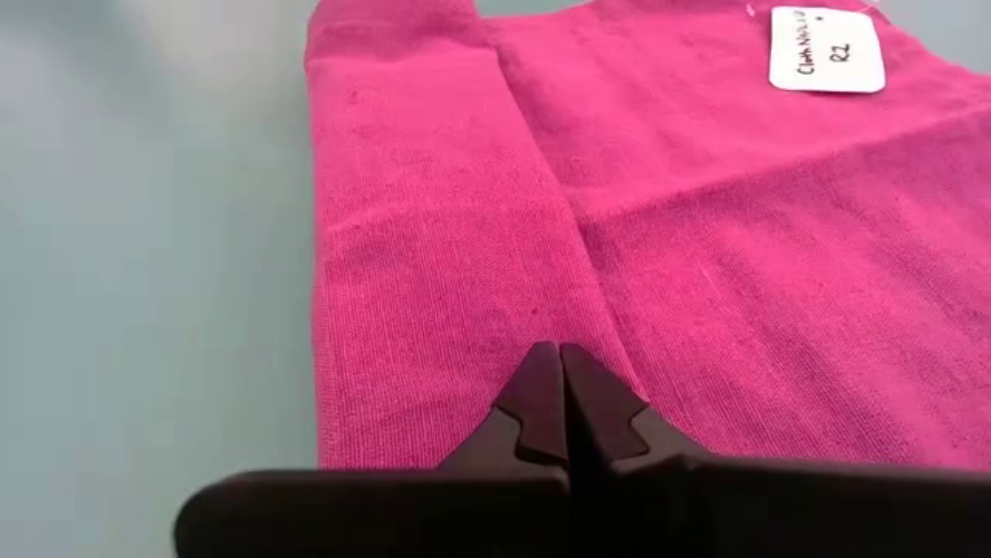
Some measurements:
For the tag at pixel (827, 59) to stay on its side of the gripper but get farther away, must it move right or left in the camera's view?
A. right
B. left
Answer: A. right
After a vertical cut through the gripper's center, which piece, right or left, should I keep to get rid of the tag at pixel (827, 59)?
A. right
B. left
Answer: B. left
